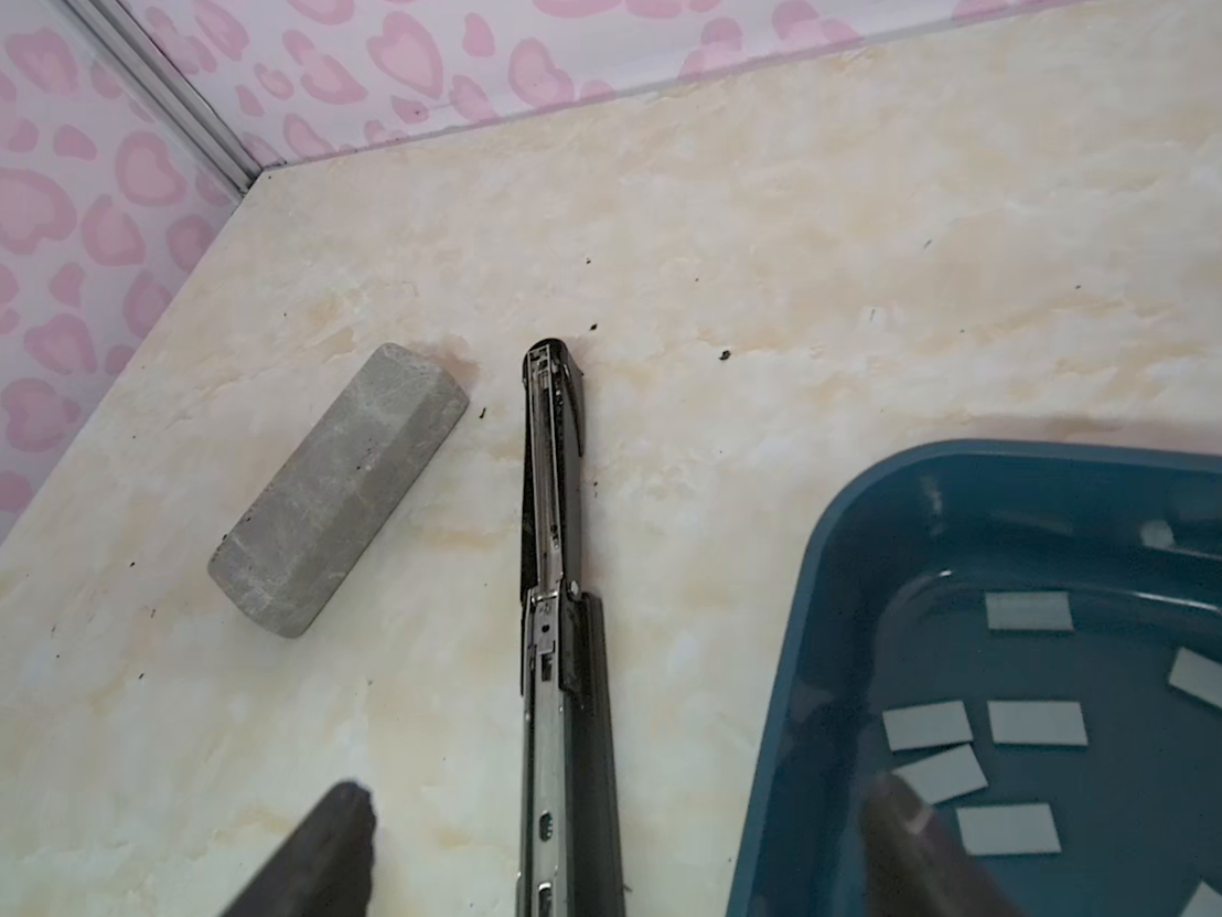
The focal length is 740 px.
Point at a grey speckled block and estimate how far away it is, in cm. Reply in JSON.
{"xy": [288, 553], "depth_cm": 39.2}
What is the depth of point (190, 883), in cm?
34.8
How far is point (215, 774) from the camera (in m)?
0.376
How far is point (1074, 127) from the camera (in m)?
0.378
